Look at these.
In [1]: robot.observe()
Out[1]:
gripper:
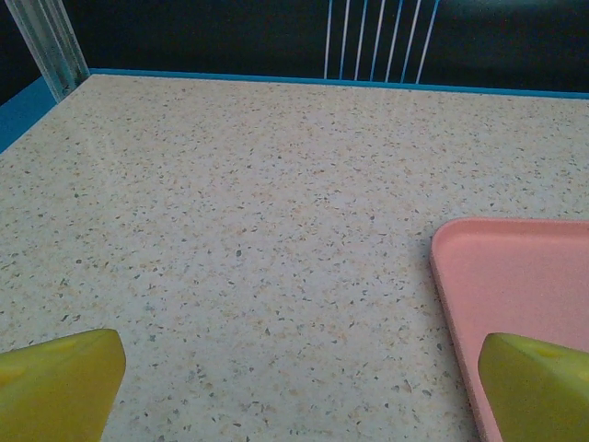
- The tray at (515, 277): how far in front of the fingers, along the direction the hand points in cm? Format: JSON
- {"answer_cm": 10.8}
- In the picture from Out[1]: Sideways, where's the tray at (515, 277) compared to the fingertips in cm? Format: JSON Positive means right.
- {"right_cm": 12.8}
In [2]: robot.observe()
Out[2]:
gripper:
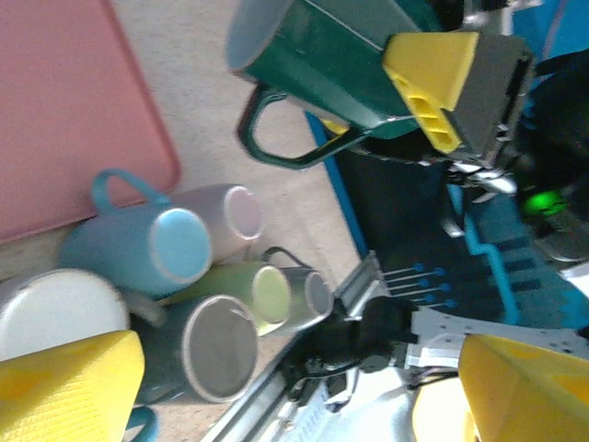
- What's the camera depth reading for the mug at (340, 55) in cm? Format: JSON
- {"answer_cm": 16.2}
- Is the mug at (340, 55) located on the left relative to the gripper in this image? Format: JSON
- {"answer": false}
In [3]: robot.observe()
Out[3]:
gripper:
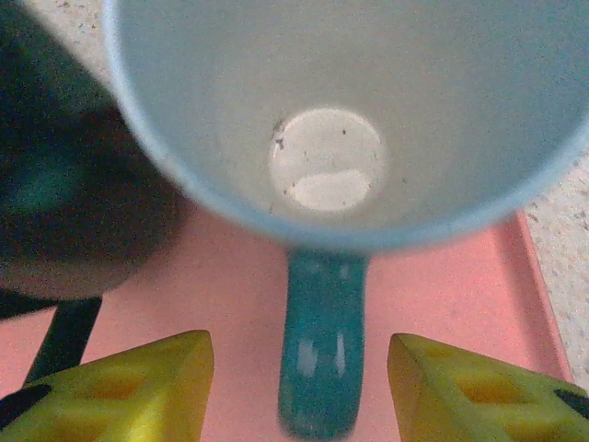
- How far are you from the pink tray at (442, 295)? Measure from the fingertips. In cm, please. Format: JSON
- {"answer_cm": 8.1}
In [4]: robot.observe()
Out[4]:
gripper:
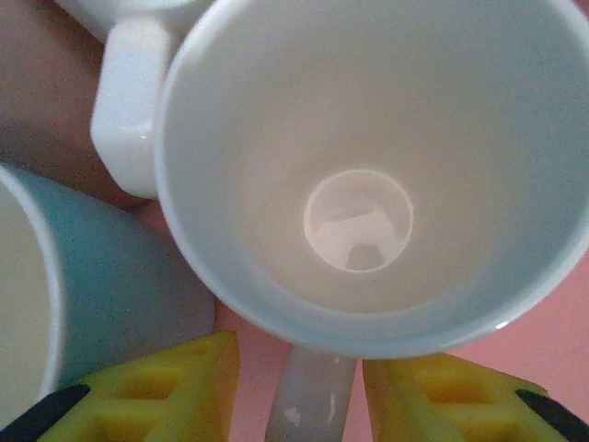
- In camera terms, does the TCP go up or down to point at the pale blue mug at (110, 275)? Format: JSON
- {"answer": "up"}
